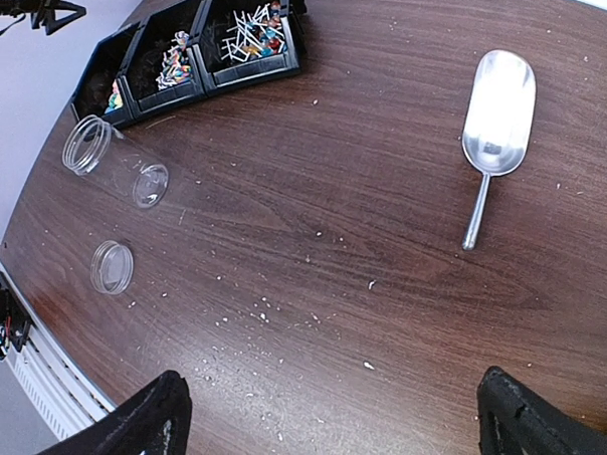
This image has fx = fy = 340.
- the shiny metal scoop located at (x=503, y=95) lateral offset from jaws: right by 148 mm
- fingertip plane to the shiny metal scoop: 208 mm
